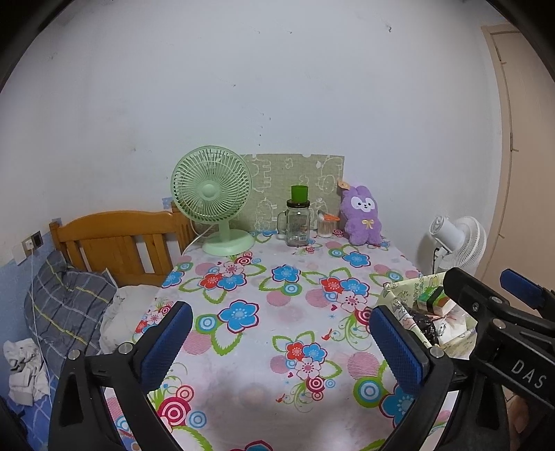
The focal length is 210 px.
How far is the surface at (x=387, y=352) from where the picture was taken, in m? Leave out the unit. 0.083
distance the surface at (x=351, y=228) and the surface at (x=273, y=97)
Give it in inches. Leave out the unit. 20.4
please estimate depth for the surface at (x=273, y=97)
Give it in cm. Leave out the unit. 59.9
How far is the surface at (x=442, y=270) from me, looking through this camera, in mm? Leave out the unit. 724
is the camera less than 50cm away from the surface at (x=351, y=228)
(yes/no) no
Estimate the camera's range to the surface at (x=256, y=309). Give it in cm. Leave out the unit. 42.1
